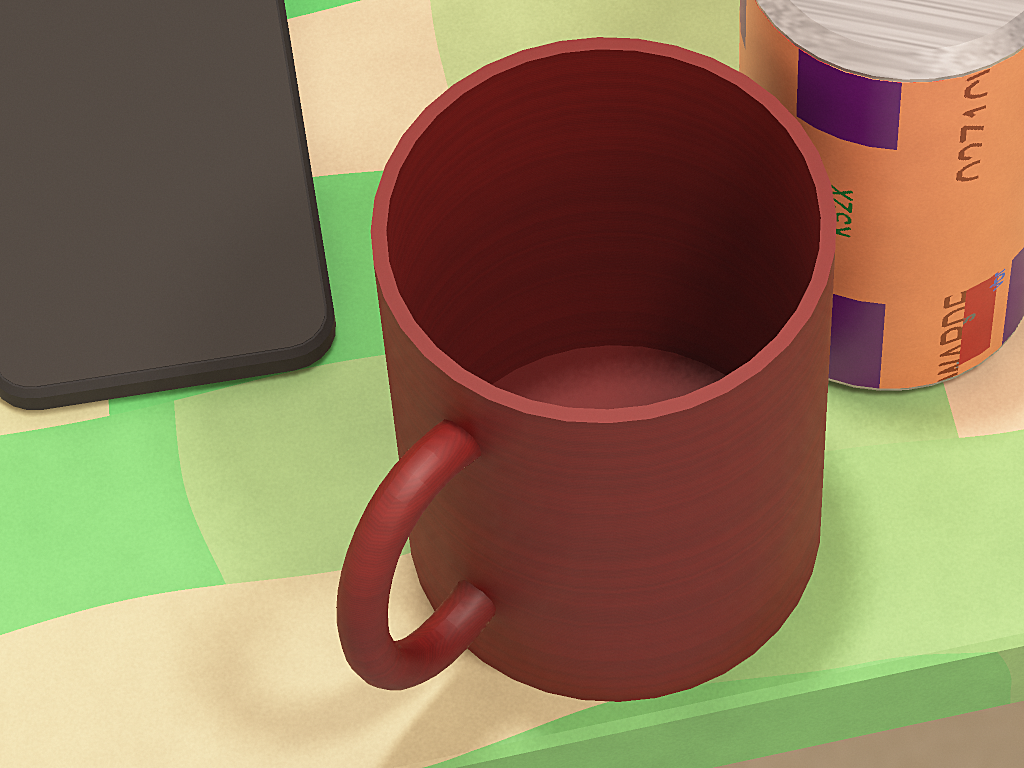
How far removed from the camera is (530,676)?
0.811 m

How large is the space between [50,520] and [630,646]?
136 millimetres

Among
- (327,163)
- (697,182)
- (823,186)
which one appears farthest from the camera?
(327,163)

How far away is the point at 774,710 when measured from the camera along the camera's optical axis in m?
0.817

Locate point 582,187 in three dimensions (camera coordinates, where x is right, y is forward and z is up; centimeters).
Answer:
(1.5, 80.2, 4.1)

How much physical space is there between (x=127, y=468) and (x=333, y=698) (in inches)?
2.90

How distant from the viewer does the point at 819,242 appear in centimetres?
74.6

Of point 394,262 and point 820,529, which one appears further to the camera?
point 820,529

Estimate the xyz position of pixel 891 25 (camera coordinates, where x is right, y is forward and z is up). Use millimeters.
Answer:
(73, 750, 69)

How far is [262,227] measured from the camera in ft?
2.852

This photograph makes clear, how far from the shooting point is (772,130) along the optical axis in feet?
2.481

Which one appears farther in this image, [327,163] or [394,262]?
[327,163]

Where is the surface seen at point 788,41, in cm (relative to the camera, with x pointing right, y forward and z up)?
(5.4, 75.6, 6.7)

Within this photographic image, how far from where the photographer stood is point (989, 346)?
84.4cm

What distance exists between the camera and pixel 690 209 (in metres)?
0.802

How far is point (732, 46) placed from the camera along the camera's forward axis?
2.954 ft

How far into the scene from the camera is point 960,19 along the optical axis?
2.461 feet

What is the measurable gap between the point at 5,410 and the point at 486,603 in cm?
13.1

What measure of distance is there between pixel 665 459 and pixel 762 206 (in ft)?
0.245

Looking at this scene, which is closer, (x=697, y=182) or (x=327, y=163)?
(x=697, y=182)

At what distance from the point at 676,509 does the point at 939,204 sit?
9.0 cm

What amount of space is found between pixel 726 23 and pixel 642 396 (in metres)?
0.106

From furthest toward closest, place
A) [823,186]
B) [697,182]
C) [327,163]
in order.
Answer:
1. [327,163]
2. [697,182]
3. [823,186]
